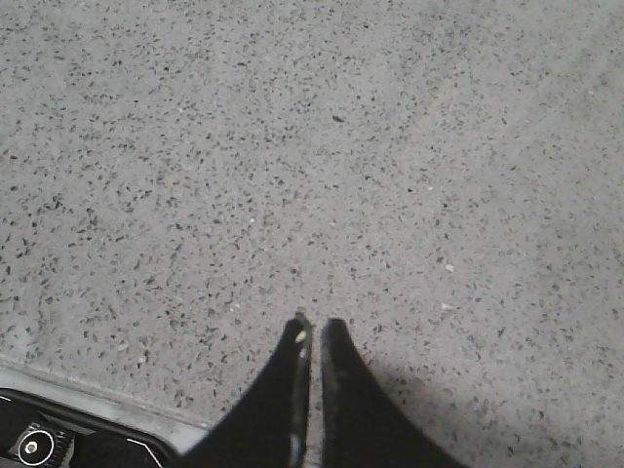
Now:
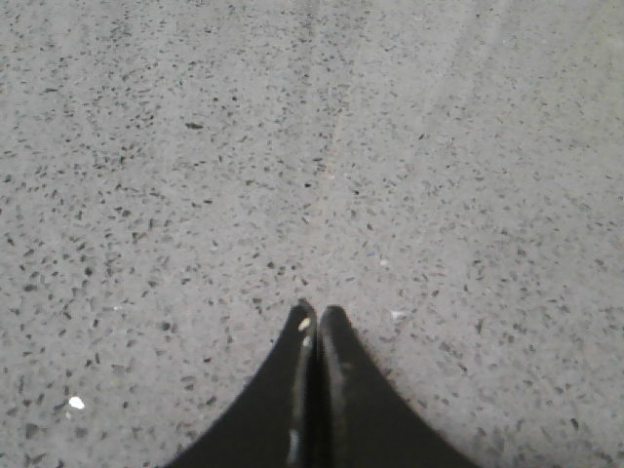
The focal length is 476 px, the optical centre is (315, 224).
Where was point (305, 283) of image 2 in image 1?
[388, 266]
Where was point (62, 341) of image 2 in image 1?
[233, 263]
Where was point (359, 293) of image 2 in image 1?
[423, 284]
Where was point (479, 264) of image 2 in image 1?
[518, 287]
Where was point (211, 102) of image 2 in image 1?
[354, 99]
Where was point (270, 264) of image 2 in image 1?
[368, 246]
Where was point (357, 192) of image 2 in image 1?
[445, 205]
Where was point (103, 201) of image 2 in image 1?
[267, 169]
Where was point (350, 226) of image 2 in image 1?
[432, 232]
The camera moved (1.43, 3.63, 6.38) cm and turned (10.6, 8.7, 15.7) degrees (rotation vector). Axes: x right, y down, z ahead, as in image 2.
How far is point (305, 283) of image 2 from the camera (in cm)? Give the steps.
In image 1: (388, 266)
Lens distortion: small
With the camera's turn undone = (388, 266) rotated by (-10.6, -8.7, -15.7) degrees = (338, 343)
Disparity in y = 343 - 283 = 60 px
Pixels from centre = 343 - 224 = 119 px
Depth = (focal length · move down - pixels from centre · move ahead) / disparity = (476 · 3.63 - 119 · 6.38) / 60 = (1727.88 - 759.22) / 60 = 968.66 / 60 = 16.1 cm
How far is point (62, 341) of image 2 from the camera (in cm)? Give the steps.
In image 1: (233, 263)
Lens distortion: small
With the camera's turn undone = (233, 263) rotated by (-10.6, -8.7, -15.7) degrees = (180, 389)
Disparity in x = 180 - 62 = 118 px
Pixels from centre = 180 - 315 = -135 px
Depth = (focal length · move right - pixels from centre · move ahead) / disparity = (476 · 1.43 - (-135) · 6.38) / 118 = (680.68 - (-861.3)) / 118 = 1541.98 / 118 = 13.1 cm
